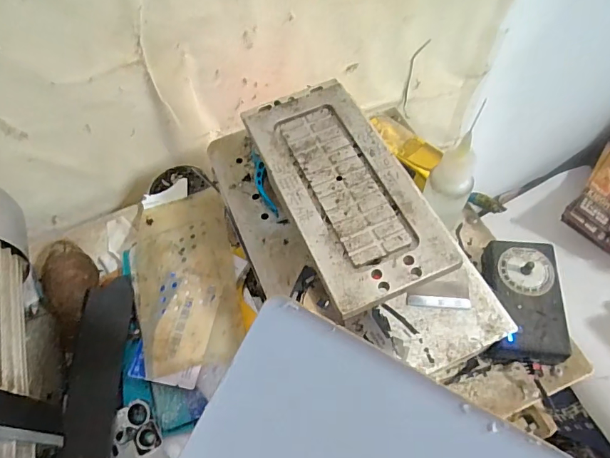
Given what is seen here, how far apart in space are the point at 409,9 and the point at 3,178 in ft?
1.46

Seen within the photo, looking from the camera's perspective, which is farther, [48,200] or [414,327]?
[48,200]

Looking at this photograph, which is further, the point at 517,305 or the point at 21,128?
the point at 21,128

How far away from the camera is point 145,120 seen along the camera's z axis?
0.44 metres

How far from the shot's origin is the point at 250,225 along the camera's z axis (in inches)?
12.69

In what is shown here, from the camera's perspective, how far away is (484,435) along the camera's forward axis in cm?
14.2

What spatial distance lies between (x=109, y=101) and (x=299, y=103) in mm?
209

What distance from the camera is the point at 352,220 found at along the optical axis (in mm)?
256

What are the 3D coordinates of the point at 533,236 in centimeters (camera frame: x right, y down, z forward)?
(46.1, 1.5, 87.4)

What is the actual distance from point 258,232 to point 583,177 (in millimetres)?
812

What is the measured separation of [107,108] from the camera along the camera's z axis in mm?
413

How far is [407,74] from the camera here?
0.53 m

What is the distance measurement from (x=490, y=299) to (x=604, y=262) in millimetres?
682

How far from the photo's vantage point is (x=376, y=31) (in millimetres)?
461

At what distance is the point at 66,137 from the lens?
16.50 inches

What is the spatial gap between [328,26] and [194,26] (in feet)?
0.43

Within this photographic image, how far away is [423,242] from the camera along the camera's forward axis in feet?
0.80

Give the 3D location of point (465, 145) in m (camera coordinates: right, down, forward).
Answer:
(0.114, -0.059, 0.306)

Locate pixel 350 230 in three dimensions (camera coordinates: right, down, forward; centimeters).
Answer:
(2.7, 0.1, 25.2)

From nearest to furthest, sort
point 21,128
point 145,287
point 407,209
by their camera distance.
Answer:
point 407,209 < point 145,287 < point 21,128

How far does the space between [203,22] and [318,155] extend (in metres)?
0.20

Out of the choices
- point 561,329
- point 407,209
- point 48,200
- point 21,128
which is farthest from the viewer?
point 48,200

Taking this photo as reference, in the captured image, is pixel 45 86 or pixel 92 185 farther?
pixel 92 185
